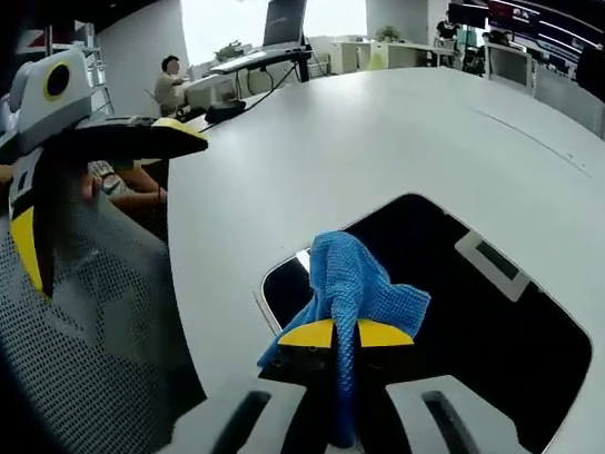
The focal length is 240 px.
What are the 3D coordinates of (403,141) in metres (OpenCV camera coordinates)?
(0.127, -0.109, 0.267)

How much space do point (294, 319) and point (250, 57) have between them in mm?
824

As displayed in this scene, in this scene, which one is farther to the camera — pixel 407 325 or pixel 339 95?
pixel 339 95

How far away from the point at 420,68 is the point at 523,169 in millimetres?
805

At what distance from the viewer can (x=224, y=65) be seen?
0.652 m

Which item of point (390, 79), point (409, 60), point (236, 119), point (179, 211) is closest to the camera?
point (179, 211)

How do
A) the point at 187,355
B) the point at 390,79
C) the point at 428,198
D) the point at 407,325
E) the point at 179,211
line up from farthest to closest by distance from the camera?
the point at 390,79 → the point at 179,211 → the point at 428,198 → the point at 187,355 → the point at 407,325

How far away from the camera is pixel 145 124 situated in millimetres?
130

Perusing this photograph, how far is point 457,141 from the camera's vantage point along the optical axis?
0.255 metres

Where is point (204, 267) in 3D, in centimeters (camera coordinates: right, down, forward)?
(-8.2, 3.4, 18.1)

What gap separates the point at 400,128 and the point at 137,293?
1.219 ft

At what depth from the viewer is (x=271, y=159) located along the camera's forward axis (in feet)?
0.922

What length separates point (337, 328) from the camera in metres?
0.097

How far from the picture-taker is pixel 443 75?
2.037 feet

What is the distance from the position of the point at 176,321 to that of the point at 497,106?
71.7 cm

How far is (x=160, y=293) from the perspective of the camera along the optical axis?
179mm

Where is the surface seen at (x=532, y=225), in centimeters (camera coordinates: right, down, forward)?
(21.2, 0.2, 14.0)

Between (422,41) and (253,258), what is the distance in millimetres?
6002

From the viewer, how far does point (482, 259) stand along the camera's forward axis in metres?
0.132

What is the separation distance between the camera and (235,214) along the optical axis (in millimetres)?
220

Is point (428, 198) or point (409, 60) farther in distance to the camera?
point (409, 60)

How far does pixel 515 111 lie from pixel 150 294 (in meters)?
0.755
